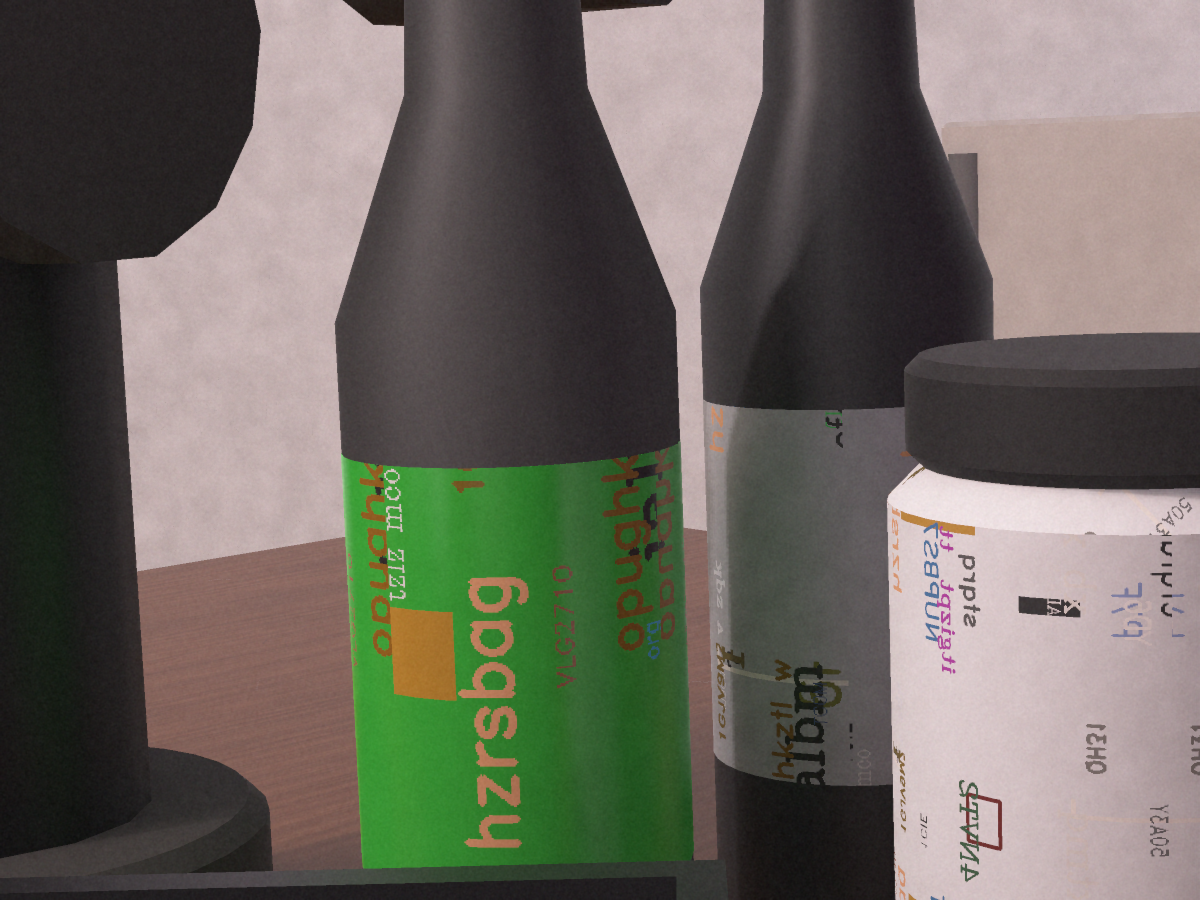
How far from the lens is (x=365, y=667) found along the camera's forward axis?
381 mm

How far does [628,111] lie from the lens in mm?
2587

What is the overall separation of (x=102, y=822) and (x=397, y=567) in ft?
0.36

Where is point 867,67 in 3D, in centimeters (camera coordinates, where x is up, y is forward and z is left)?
(7.5, 43.2, -5.3)

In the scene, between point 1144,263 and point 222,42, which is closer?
point 222,42

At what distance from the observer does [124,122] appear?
418mm

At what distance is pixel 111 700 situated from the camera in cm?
44.1

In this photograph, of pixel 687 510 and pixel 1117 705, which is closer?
pixel 1117 705

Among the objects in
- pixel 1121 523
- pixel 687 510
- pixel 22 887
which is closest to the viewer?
pixel 1121 523

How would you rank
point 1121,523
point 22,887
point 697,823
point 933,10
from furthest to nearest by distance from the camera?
point 933,10 > point 697,823 > point 22,887 > point 1121,523

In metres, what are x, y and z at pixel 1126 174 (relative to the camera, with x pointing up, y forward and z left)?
(0.257, 2.046, -0.490)

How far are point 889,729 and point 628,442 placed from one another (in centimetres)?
10.1

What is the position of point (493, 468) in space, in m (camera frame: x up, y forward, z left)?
(-0.003, 0.361, 0.017)

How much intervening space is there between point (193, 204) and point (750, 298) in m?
0.11

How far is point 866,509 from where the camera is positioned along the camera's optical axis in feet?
1.41

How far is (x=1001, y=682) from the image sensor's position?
0.920 feet

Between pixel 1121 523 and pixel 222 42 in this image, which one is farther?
pixel 222 42

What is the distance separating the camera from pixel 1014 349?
30.6 centimetres

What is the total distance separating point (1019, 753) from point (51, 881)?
0.447 ft

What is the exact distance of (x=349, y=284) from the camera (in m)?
0.38

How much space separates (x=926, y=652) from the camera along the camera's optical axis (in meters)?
0.29

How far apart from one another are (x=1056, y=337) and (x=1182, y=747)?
7.4cm

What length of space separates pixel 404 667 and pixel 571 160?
0.09 metres
